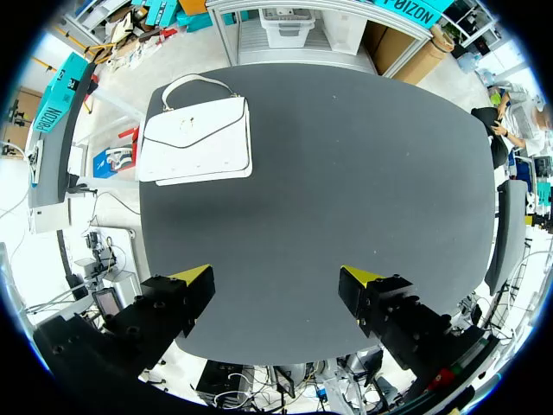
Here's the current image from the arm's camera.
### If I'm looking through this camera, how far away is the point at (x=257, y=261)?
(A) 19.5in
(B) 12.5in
(B)

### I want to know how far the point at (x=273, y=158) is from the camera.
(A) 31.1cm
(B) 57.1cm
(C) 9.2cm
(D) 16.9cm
(A)

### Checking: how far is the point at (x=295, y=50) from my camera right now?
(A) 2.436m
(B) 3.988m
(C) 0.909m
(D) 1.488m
(C)

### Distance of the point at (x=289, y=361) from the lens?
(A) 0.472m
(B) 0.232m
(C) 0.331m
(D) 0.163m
(C)

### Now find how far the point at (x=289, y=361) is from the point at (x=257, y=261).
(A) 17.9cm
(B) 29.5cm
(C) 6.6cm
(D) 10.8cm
(B)

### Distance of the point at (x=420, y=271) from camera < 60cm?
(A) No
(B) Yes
(B)

